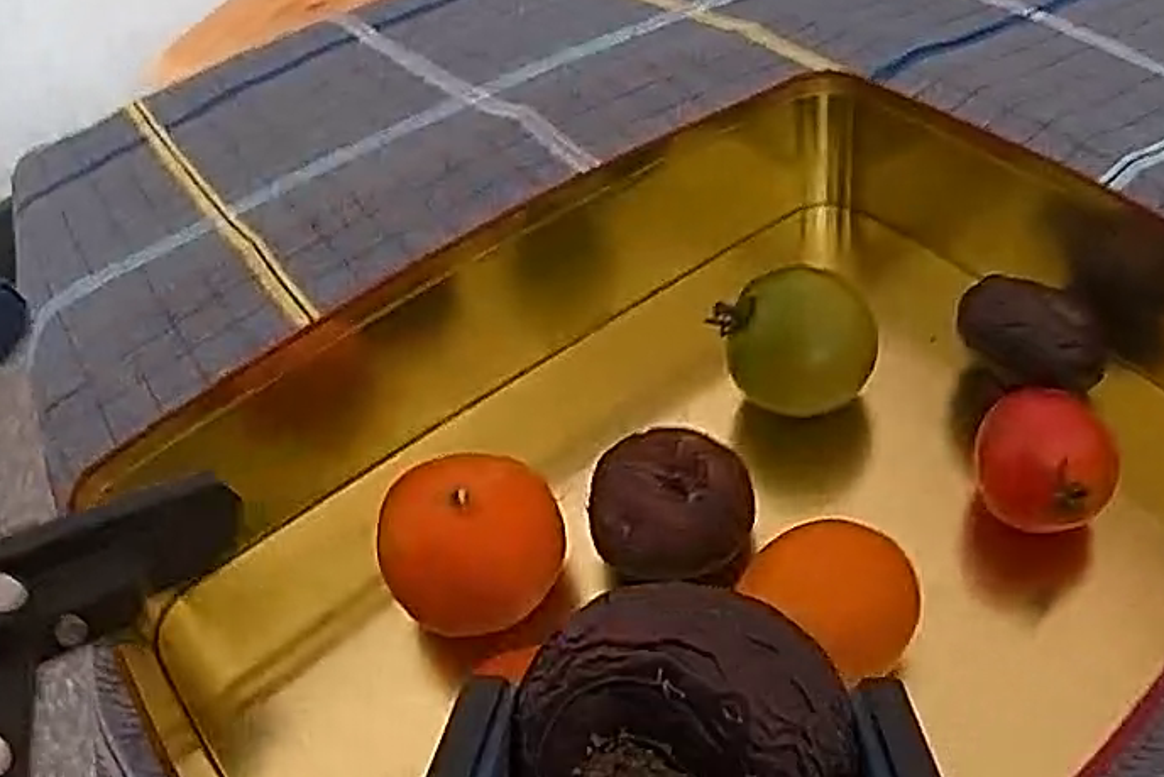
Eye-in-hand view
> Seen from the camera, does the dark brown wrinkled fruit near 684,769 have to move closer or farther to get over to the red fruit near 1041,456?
Farther
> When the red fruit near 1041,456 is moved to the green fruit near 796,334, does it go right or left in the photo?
Left
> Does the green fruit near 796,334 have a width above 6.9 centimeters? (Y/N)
N
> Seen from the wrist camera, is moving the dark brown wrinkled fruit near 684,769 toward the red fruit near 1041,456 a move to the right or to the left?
Right
